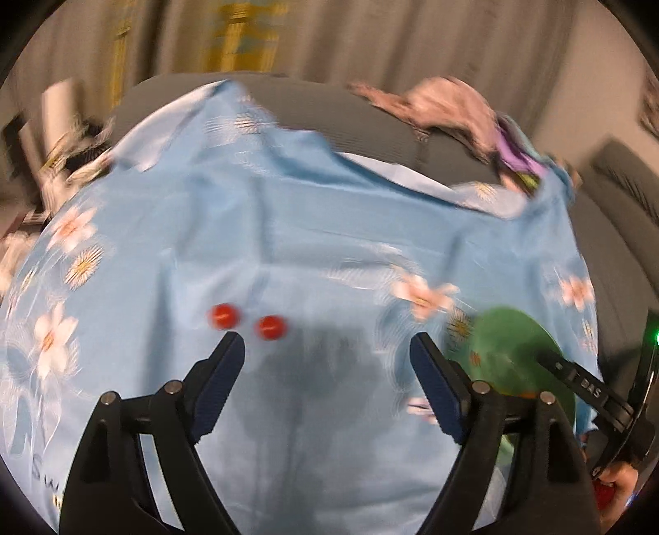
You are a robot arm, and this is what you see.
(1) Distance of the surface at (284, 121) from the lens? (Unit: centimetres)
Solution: Roughly 43.2 centimetres.
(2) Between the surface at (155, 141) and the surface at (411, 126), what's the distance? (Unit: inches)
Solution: Roughly 23.1 inches.
